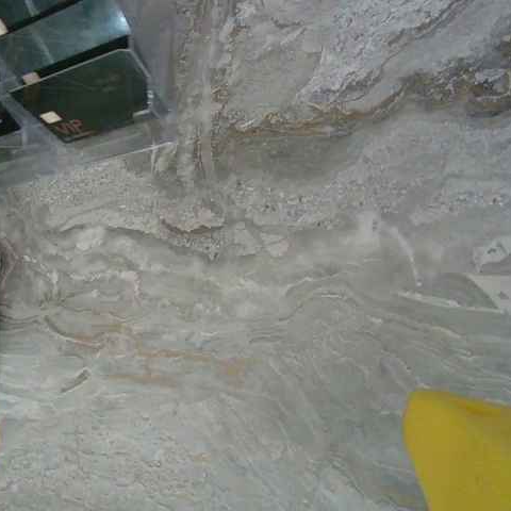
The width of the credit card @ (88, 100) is 41 mm.
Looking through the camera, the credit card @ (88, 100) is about 237 mm away.
